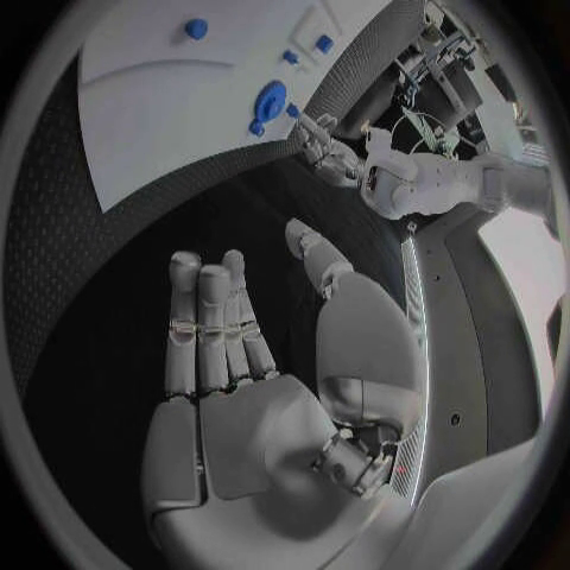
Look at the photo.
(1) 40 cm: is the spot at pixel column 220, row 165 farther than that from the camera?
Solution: no
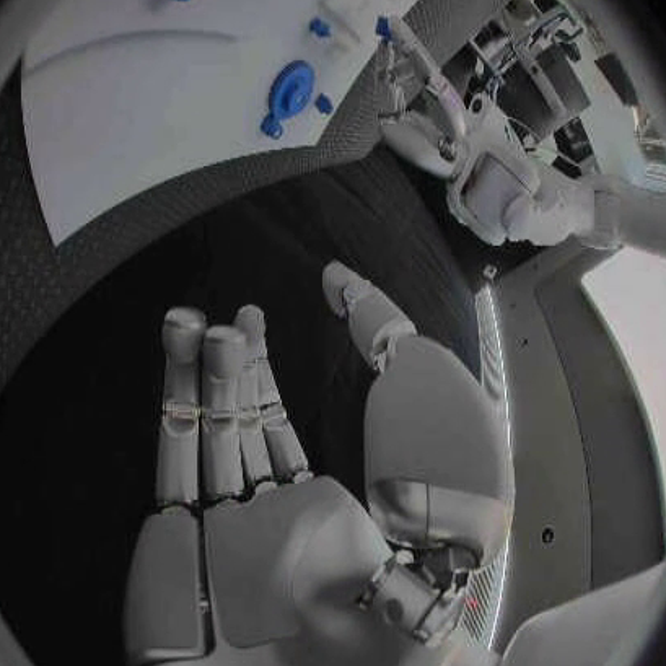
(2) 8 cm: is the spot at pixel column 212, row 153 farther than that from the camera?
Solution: yes
